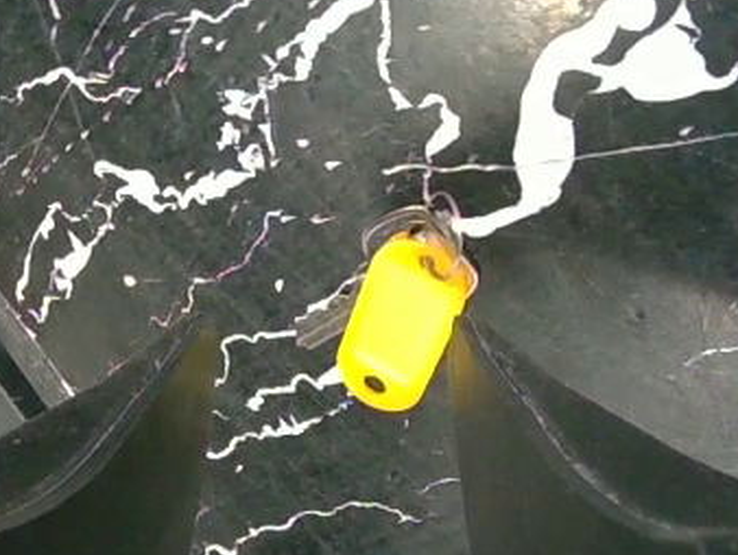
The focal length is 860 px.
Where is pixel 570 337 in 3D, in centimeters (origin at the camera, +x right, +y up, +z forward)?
(4.1, -1.2, 17.9)

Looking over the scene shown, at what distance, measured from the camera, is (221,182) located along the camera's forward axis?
0.20 metres

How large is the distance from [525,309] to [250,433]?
9.3cm

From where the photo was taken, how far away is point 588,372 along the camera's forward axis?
181 mm

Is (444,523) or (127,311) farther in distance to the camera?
(127,311)

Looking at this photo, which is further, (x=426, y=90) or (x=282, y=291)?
(x=282, y=291)

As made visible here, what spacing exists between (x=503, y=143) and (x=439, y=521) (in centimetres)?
10.0

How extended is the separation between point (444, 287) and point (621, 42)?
6.1 centimetres

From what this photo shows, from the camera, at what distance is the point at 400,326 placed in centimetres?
19.1

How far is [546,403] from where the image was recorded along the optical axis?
102mm

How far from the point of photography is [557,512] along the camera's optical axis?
80 millimetres

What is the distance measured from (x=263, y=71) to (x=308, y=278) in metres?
0.05

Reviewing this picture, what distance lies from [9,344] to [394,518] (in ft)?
0.47

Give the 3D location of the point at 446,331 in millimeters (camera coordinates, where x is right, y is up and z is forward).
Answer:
(17, -11, 188)

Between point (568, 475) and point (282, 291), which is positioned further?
point (282, 291)

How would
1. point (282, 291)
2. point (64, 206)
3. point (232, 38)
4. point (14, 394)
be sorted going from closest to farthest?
point (232, 38) < point (282, 291) < point (64, 206) < point (14, 394)

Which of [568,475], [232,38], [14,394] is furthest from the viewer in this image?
[14,394]

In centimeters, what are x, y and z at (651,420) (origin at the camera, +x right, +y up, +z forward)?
(5.8, -2.9, 17.9)

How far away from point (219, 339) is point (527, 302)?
0.09m

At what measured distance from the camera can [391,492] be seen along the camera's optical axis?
221 mm

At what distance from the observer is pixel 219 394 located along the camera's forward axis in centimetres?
23.6

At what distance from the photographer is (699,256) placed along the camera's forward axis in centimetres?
15.9

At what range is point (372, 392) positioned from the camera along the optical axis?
0.682 feet
